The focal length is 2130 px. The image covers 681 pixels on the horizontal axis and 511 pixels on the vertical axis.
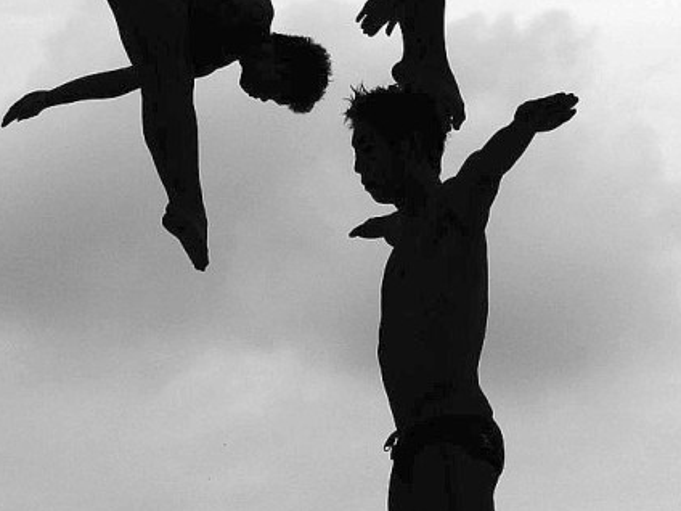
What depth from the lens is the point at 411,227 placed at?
7.00 metres

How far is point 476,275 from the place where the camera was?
6.92 meters

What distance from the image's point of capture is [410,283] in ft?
22.7

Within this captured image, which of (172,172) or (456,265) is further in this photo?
(172,172)

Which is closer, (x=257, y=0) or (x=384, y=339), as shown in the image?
(x=384, y=339)

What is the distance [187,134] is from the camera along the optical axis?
8.35 m

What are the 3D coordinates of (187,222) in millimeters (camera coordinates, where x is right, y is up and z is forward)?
(-591, 127, 8203)

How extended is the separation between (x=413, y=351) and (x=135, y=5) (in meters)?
2.21

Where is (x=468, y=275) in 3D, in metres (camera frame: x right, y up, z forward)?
(0.41, -0.07, 6.89)

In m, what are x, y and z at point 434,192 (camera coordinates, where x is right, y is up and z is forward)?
(0.31, 0.21, 7.00)

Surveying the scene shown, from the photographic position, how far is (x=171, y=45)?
8293 millimetres

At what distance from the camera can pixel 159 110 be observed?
27.6 feet

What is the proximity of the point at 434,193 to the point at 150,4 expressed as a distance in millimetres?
1849

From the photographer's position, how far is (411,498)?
6.72m

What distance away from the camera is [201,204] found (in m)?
8.37

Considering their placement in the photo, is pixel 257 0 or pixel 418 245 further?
pixel 257 0

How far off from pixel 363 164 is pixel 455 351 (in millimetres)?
715

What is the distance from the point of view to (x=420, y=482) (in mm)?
6688

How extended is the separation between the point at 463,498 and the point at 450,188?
3.39 feet

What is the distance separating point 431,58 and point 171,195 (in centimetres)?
128

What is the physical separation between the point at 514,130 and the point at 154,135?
6.63 ft
